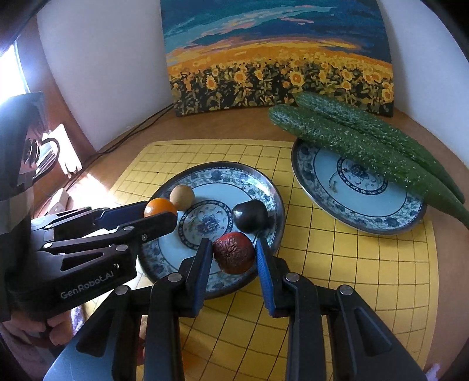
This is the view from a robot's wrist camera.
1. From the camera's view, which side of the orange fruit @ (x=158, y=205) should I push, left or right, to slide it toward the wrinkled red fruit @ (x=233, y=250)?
left
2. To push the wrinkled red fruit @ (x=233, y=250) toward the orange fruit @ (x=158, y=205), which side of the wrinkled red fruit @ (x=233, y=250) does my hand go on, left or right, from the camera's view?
right
